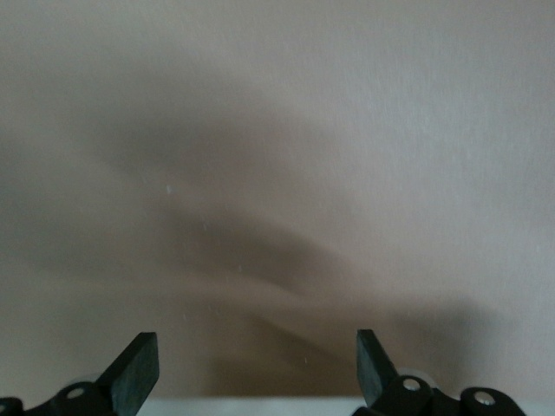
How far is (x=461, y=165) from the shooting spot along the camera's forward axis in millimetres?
181

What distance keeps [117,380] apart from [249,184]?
0.113m

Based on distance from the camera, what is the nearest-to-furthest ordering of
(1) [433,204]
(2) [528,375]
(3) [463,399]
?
1. (3) [463,399]
2. (1) [433,204]
3. (2) [528,375]

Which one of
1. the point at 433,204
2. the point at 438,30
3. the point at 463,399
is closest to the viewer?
the point at 463,399

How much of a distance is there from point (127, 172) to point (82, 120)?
0.122ft

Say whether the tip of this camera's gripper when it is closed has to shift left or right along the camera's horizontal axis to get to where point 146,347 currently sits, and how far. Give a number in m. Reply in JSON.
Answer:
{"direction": "left", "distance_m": 0.045}

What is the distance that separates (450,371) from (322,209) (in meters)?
0.138

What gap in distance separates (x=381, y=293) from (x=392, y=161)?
0.263 ft

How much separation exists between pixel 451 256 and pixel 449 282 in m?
0.017

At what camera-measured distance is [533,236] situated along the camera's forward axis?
7.43 inches

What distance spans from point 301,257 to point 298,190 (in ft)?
0.135

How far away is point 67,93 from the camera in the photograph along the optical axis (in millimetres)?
184

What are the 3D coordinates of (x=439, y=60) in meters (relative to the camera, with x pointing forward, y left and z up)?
(0.168, -0.080, 0.076)

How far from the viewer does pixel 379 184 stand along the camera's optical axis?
0.612 ft

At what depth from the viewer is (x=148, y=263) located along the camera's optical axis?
8.23 inches

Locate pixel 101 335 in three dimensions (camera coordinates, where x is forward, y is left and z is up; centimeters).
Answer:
(22.7, 12.1, -8.4)

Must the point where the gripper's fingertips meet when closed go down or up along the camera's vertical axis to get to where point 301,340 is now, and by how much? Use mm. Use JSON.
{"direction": "down", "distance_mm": 21}

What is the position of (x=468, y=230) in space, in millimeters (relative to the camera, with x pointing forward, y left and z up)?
(190, -107, -11)

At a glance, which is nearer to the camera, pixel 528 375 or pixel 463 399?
pixel 463 399

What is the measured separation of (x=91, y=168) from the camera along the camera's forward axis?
7.66 inches

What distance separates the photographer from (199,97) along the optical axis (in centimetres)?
18.0

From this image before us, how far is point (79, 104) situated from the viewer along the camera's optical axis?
0.185 meters

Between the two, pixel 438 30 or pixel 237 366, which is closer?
pixel 438 30

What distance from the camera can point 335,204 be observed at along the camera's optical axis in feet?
0.627

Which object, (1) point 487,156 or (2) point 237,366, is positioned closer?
(1) point 487,156

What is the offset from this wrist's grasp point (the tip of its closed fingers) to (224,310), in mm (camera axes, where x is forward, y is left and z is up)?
(50, 26, -1)

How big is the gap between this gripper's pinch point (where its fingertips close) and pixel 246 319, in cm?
5.3
